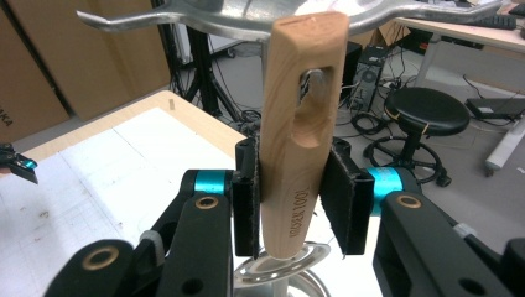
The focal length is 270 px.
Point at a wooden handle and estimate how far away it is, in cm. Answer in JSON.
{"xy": [307, 48], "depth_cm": 6.7}
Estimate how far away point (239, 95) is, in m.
2.088
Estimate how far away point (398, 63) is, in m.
2.373
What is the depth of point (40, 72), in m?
1.629
